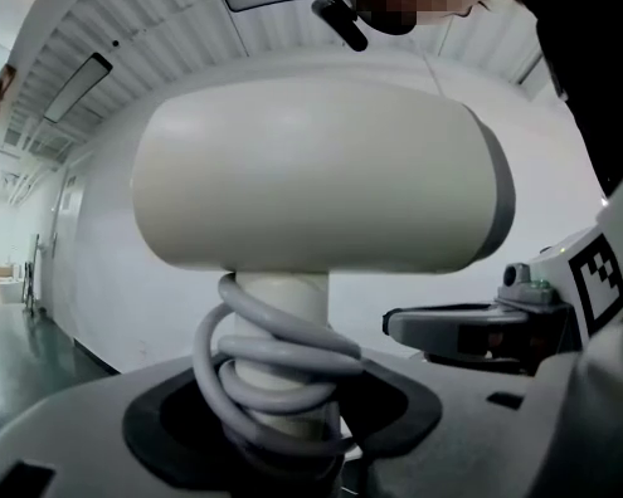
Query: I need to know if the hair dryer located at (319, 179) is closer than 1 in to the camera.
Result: No
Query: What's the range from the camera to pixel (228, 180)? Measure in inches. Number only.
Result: 2.7
